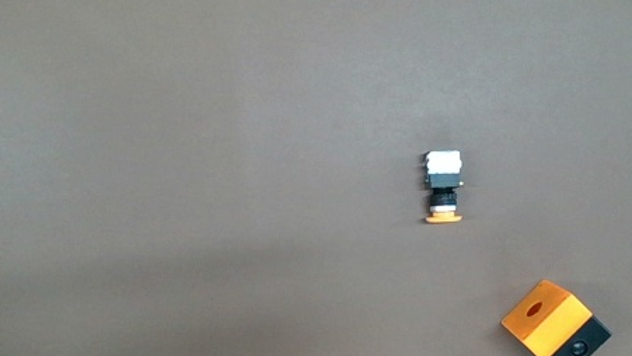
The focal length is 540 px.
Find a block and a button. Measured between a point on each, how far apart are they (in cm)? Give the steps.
Block: pixel (554, 330), depth ≈ 55.7 cm
Button: pixel (444, 187), depth ≈ 58.0 cm
Difference across the image ≈ 18.5 cm
Depth difference = 58.0 - 55.7 = 2.3 cm
Total distance = sqrt(difference across the image^2 + depth difference^2) = sqrt(18.5^2 + 2.3^2) = 18.6 cm
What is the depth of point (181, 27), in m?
0.57
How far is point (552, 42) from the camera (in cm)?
58.0
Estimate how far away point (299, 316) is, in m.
0.63
